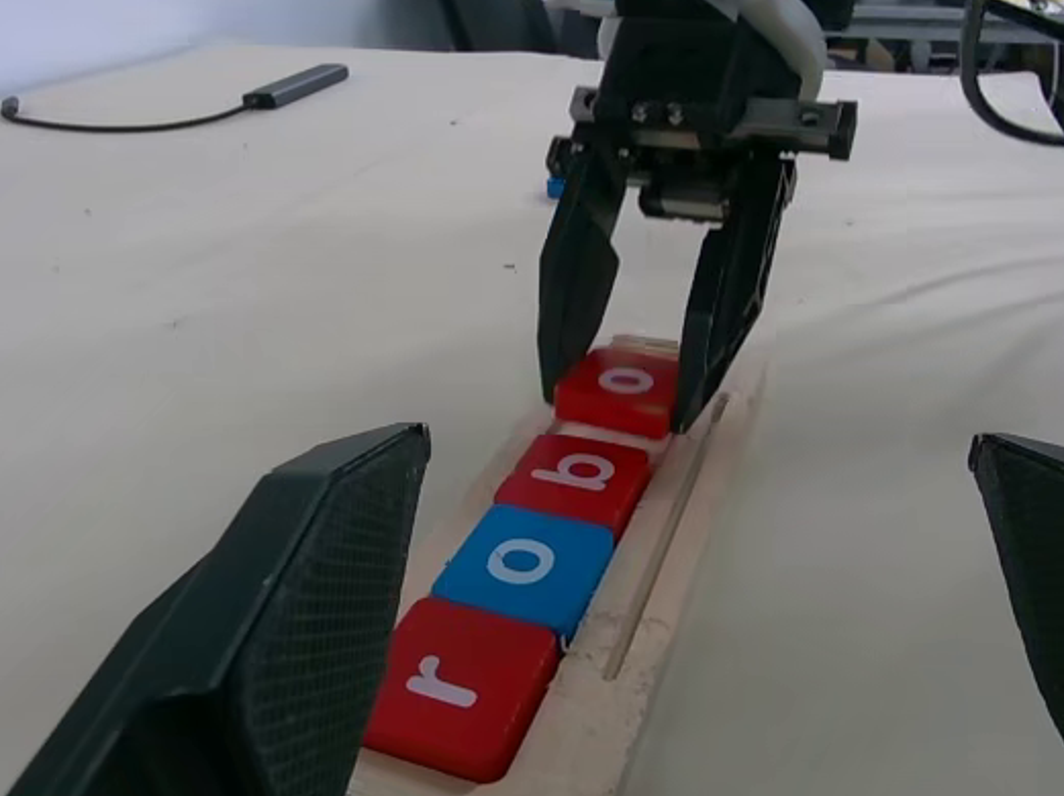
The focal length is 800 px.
Query: Hey, how wide's the blue block at pixel (529, 566)? (in cm) A rough figure will do.
Result: About 3 cm
Query: I want to know how far the blue block at pixel (529, 566) is from the camera. (in cm) A rough figure will do.
Result: About 18 cm
